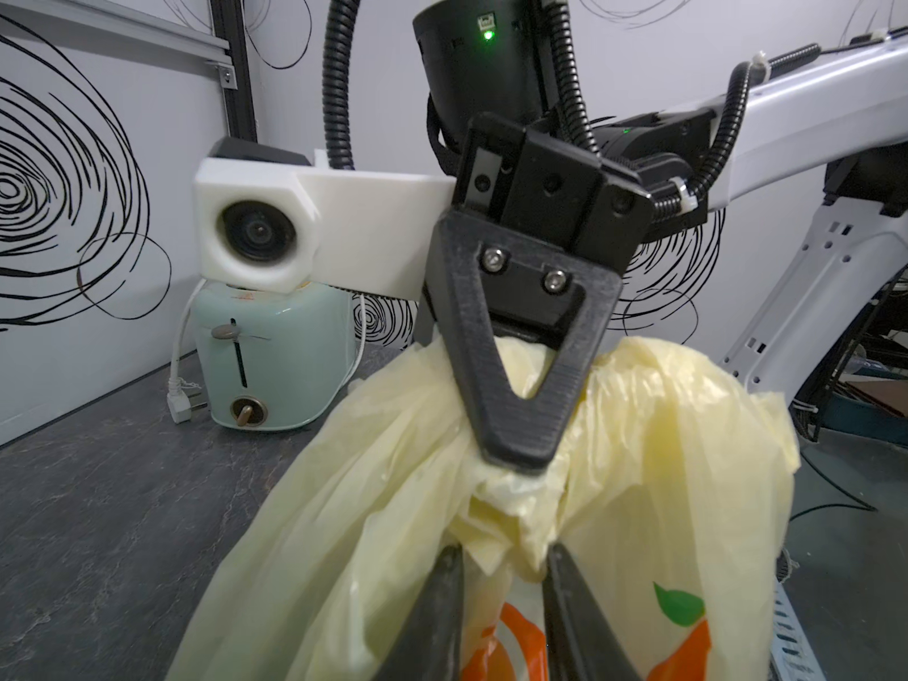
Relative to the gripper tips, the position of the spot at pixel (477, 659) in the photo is lower.
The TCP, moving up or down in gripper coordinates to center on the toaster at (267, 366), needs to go 128 mm down.
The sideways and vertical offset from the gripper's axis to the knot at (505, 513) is 1 mm to the right and 21 mm up.
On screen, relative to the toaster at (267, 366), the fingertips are lower.
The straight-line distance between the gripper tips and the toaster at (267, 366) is 430 mm.
